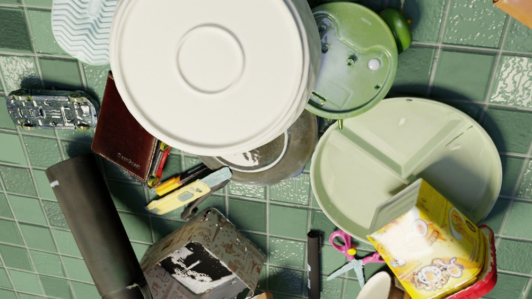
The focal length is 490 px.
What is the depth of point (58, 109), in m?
0.636
